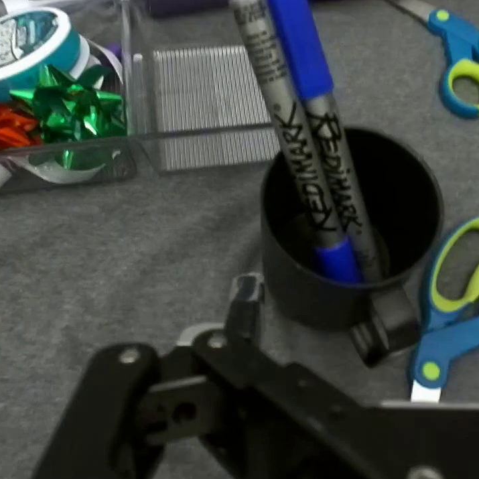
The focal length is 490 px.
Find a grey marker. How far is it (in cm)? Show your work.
Position in the image: (255, 23)
Edges: (274, 126), (306, 115)
Size in pixels = √((306 − 274)² + (126 − 115)²) = 34 px
Real size ≈ 1.4 cm
Depth = focal length × real size / size in pixels = 490 × 1.4 / 34 = 20.2 cm
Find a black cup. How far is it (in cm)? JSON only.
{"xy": [371, 309], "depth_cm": 22.9}
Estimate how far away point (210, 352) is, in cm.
11.0
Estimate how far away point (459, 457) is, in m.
0.08
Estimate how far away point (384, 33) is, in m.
0.41
